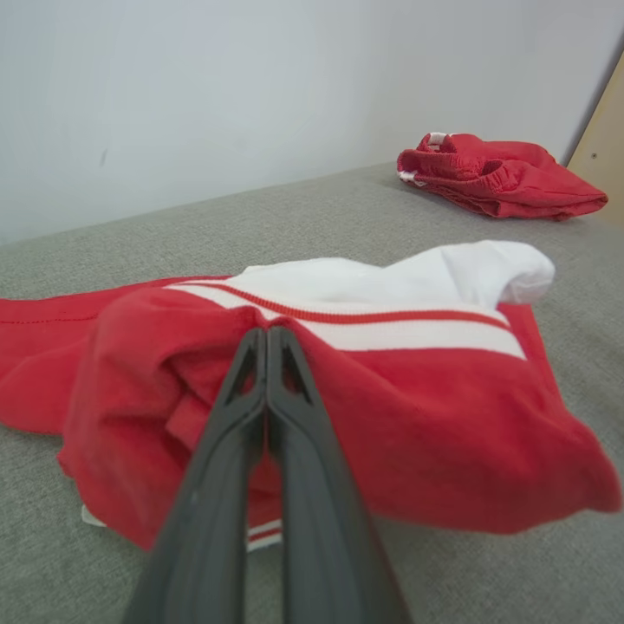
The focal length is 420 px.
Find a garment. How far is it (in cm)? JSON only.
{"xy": [500, 178], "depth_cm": 35.0}
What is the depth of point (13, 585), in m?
0.129
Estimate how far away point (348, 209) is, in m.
0.369
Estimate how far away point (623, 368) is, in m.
0.247
